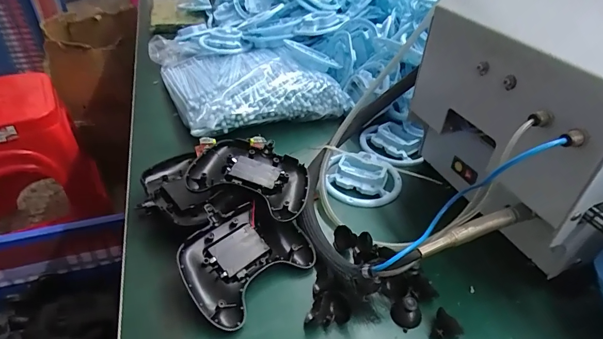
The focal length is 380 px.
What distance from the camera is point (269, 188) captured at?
1.338 feet

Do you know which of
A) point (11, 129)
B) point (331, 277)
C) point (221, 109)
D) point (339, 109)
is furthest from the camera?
point (11, 129)

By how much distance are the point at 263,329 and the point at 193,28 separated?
68.2 centimetres

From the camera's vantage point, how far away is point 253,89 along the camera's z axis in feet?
1.852

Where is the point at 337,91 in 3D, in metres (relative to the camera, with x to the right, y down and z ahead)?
(0.058, -0.125, 0.614)

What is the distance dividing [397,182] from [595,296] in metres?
0.231

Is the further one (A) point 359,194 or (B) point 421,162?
(B) point 421,162

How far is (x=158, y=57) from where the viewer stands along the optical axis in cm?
76.5

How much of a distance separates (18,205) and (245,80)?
1.623 metres

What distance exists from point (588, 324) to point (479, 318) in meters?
0.104

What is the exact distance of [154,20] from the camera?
102.6cm

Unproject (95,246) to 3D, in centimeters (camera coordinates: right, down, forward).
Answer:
(-49.8, 18.7, 93.0)

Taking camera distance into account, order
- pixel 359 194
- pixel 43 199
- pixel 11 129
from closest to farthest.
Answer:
pixel 359 194
pixel 11 129
pixel 43 199

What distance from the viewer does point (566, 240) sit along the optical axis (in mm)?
334

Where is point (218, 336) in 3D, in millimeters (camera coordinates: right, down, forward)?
(-70, 142, 326)

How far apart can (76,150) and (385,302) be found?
3.639 feet

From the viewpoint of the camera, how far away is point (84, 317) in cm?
82.6

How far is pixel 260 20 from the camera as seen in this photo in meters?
0.797

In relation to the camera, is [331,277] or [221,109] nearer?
[331,277]

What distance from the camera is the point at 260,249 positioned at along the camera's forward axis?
375 mm

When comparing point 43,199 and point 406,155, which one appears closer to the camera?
point 406,155

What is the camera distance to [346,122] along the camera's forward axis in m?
0.492

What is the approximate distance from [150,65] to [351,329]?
63.0cm
